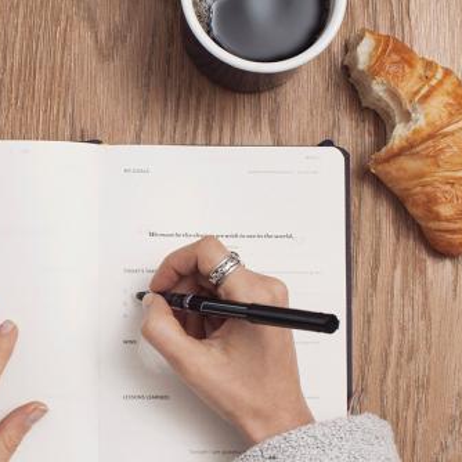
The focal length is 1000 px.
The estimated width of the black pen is 1.0 centimeters.
